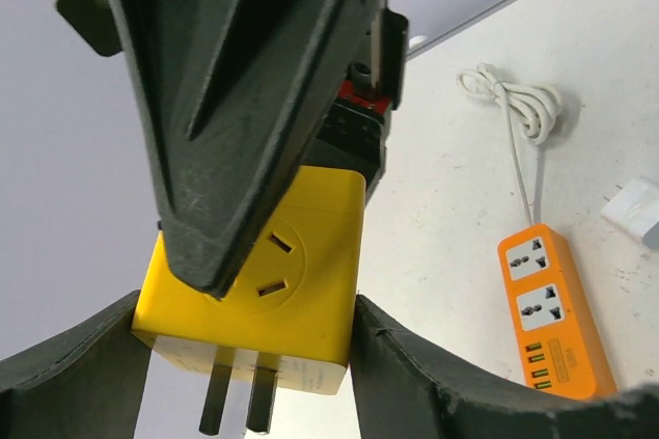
Question: From the camera's perspective, should a hand pushing the orange USB charger at (566, 363) sideways toward the gripper start on its right or left side?
Answer: right

Question: If this photo were flipped horizontally, left to right, would the white charger at (651, 212) be on the left or right side of the plug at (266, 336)?
Answer: left

Question: If you cropped inward from the left edge of this photo, which would be cut off first, the plug or the white charger at (651, 212)?
Answer: the plug

Question: Looking from the bottom of the picture upward, is the orange USB charger at (566, 363) seen later than the white charger at (651, 212)?
Answer: no

Question: A robot reported the plug as the less distant object compared with the orange USB charger at (566, 363). Was that report accurate?
Answer: yes

Question: If a flash went off at the camera, which object would its light reach first, the orange USB charger at (566, 363) or the plug?
Answer: the plug

